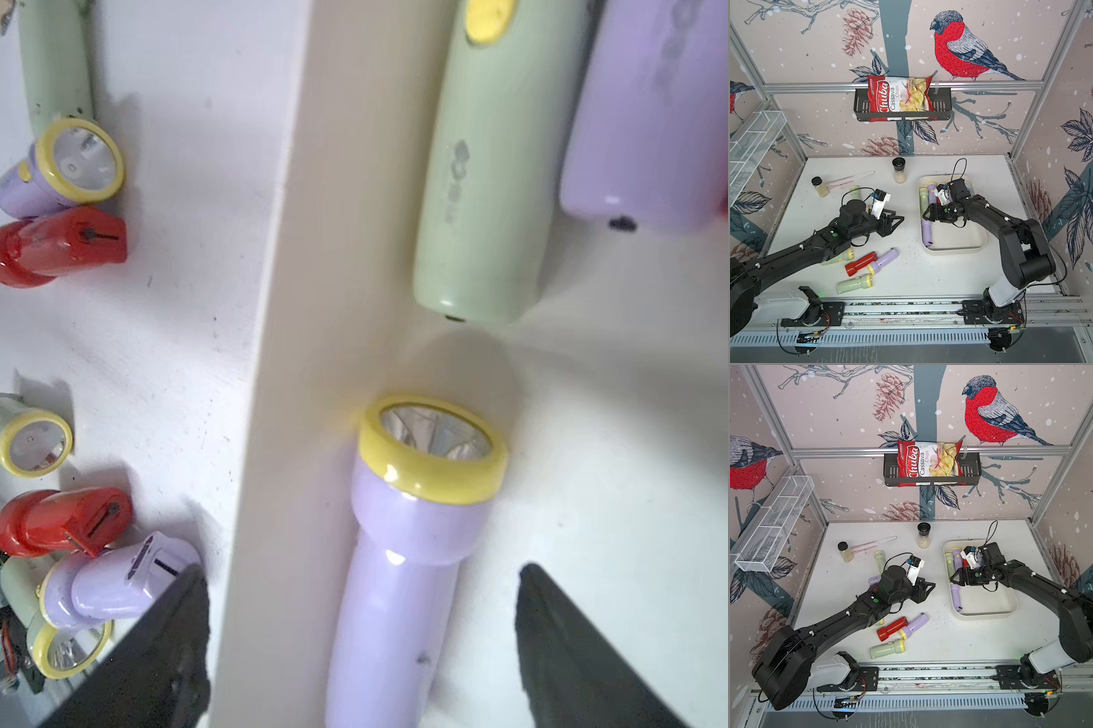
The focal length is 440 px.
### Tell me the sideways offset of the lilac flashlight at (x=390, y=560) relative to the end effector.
0.8 centimetres right

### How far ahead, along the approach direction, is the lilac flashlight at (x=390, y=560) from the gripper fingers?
2.9 centimetres

